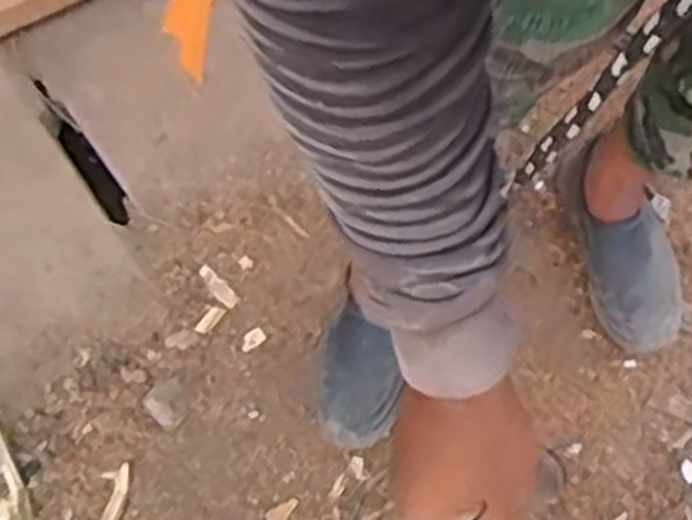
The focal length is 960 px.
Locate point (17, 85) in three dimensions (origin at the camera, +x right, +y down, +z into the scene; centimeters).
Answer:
(-44.0, -23.2, 134.2)

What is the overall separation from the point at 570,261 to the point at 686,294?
14.9 centimetres

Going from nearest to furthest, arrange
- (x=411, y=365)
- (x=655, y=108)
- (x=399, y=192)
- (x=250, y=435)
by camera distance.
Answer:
1. (x=399, y=192)
2. (x=411, y=365)
3. (x=655, y=108)
4. (x=250, y=435)

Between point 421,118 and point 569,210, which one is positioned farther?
point 569,210

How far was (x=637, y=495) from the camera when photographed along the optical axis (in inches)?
43.28

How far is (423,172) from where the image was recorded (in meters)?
0.445

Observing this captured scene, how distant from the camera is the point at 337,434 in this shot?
1085mm

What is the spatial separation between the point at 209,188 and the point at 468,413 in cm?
89.0

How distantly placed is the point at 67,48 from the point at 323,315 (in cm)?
53.3

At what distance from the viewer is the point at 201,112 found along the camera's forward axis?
4.572 feet

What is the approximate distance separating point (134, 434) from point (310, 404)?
219 mm

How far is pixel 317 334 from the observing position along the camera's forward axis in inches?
47.08

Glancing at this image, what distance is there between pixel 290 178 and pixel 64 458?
462 millimetres

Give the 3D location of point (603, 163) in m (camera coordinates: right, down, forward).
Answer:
(0.306, -0.114, 1.130)

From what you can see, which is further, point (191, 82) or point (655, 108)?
point (191, 82)

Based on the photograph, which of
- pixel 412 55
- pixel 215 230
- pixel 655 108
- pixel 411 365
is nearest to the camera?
pixel 412 55

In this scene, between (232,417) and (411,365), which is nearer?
(411,365)

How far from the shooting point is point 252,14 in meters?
0.410

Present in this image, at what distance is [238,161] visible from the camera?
1317 millimetres

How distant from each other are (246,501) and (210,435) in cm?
9.1

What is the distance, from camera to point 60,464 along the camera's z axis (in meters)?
1.180

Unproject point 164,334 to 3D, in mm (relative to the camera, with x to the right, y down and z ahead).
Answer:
(-231, 96, 1241)

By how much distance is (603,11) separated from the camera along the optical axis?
656 mm
